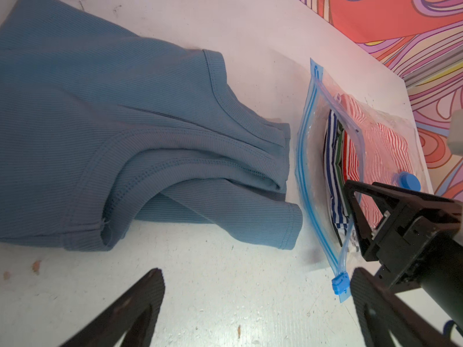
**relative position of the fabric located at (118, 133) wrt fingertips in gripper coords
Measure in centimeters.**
Roughly 10.0 cm left, 4.7 cm up and 7.6 cm forward.

